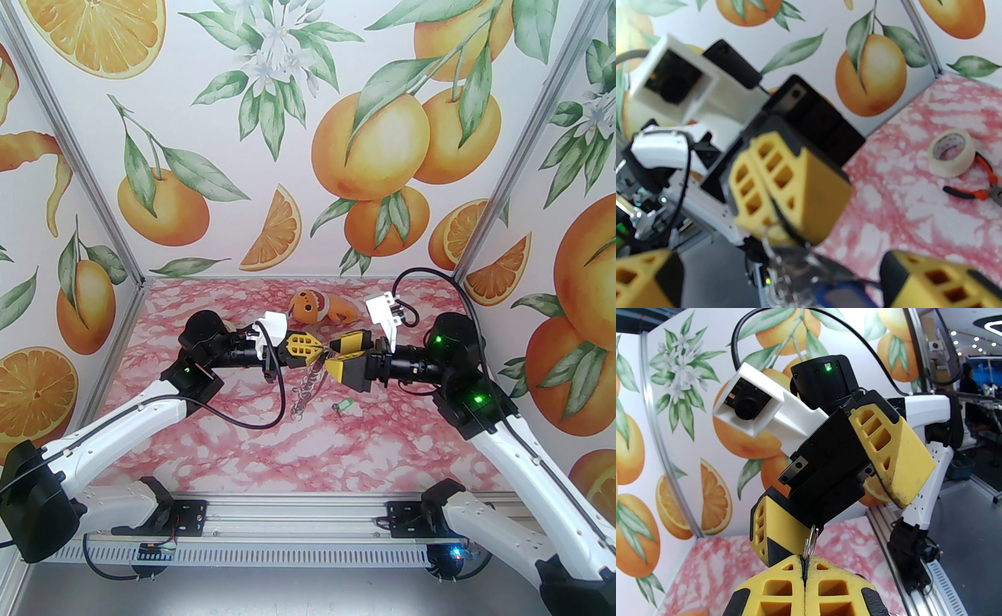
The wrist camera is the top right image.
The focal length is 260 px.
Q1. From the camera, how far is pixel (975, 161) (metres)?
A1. 0.48 m

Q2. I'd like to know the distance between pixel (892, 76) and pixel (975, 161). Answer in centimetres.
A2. 45 cm

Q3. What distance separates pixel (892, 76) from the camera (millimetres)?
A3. 818 mm

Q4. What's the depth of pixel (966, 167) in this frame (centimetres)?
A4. 47 cm

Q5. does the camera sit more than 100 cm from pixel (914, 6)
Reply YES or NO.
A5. NO

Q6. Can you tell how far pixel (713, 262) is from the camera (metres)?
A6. 0.74 m

